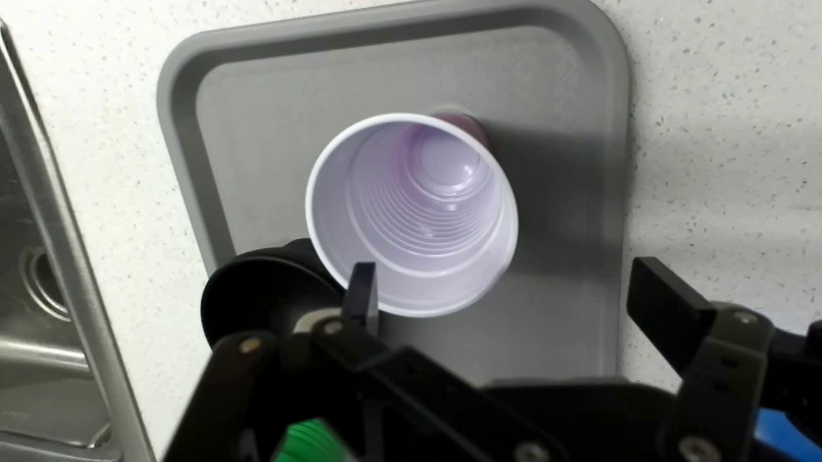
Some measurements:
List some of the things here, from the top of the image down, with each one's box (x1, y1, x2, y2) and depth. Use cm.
- gray tray: [158, 0, 629, 384], 32.8 cm
- stainless steel sink: [0, 22, 153, 462], 61.9 cm
- white plastic cup: [306, 113, 518, 317], 31.3 cm
- black bowl: [201, 238, 345, 346], 34.1 cm

